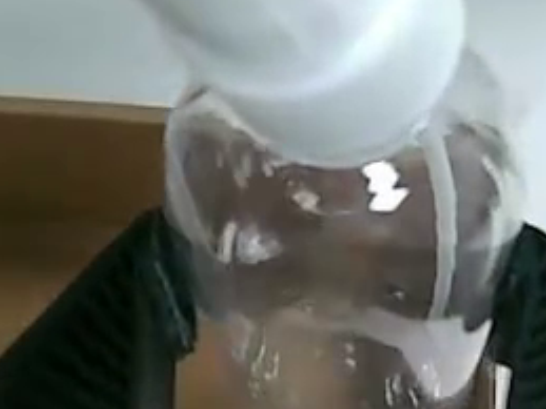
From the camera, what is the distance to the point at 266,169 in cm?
11.8

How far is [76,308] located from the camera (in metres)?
0.116

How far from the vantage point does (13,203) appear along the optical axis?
0.241 metres

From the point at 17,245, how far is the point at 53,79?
0.178 feet

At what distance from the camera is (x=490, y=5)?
0.272 meters

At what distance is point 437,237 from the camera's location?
0.120 metres

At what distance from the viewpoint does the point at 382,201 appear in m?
0.116

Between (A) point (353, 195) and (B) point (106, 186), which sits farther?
(B) point (106, 186)

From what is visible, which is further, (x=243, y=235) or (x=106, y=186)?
(x=106, y=186)

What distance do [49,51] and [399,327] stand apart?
0.599 feet

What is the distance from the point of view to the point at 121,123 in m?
0.204

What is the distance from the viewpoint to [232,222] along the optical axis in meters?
0.124

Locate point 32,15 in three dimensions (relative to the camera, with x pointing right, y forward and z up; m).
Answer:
(-0.071, 0.287, 0.056)

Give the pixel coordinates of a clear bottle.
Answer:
(346, 251)

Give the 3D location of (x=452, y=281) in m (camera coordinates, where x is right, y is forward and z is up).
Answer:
(0.024, 0.124, -0.010)

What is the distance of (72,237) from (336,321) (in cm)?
13.3
